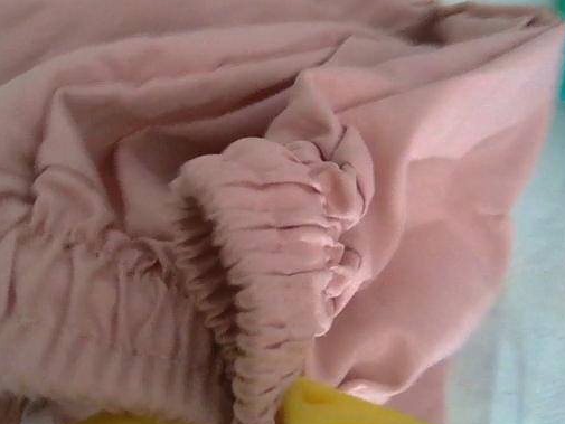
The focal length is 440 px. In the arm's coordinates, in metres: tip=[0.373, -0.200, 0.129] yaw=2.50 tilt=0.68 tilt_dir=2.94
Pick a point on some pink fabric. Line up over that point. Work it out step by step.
Pink fabric: at (232, 180)
Spot straight below the gripper: (86, 281)
Error right in the picture ≈ -0.001 m
Error up in the picture ≈ 0.046 m
Picture right, in the arm's axes = (cos(yaw), sin(yaw)) = (cos(2.50), sin(2.50)) = (-0.801, 0.598)
Picture up, in the arm's axes = (-sin(yaw), cos(yaw)) = (-0.598, -0.801)
Move = error right * picture right + error up * picture up = -0.001 * (-0.801, 0.598) + 0.046 * (-0.598, -0.801) = (-0.027, -0.037) m
New position = tip + move = (0.373, -0.200) + (-0.027, -0.037) = (0.346, -0.237) m
Distance to move = sqrt((-0.027)^2 + (-0.037)^2) = 0.046 m
Lined up already (within 0.02 m)? 0.046 >= 0.02, so no
